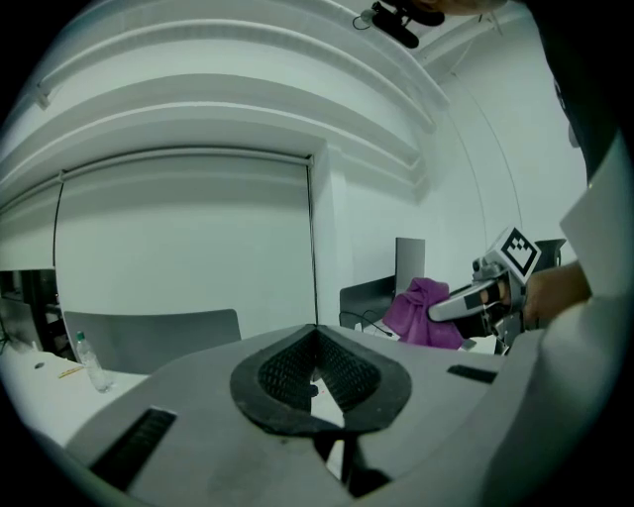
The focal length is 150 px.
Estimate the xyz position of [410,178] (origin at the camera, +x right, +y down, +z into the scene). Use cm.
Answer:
(88.9, -68.7, 116.7)

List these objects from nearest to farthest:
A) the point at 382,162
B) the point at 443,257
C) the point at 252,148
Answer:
the point at 252,148 → the point at 382,162 → the point at 443,257

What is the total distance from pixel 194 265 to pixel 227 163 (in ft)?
1.835

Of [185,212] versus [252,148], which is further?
[252,148]

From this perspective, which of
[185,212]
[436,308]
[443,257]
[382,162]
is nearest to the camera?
[436,308]

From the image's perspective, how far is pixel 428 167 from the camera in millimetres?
1081

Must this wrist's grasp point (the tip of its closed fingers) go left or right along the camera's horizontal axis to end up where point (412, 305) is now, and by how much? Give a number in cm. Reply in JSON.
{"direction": "right", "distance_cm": 14.5}

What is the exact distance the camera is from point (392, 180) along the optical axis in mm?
1016

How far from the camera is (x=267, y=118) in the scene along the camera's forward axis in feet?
1.855

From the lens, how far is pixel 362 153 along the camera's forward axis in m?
0.872

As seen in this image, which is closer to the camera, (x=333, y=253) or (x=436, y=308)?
(x=436, y=308)

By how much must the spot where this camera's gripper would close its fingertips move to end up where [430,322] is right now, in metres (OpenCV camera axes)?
(0.157, 0.047, 0.060)

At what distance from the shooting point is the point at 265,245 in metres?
0.766

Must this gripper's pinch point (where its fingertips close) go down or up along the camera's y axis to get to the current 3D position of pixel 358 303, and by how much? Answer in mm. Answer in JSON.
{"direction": "down", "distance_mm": 196}

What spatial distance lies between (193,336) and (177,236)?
0.478 metres

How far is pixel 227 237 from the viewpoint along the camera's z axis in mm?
677

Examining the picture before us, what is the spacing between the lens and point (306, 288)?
86.5 cm

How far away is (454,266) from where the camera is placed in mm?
994

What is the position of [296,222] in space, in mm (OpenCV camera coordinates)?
(-106, -174, 850)

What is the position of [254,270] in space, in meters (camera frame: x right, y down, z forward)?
(-0.314, 0.096, 0.733)

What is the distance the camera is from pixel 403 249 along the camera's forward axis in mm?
597

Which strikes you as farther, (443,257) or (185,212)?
(443,257)

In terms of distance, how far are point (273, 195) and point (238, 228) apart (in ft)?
0.878

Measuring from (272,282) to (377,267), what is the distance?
0.629 metres

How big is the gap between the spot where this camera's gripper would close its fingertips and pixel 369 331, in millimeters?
733

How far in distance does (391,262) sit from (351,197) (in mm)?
524

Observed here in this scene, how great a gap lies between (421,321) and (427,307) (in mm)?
22
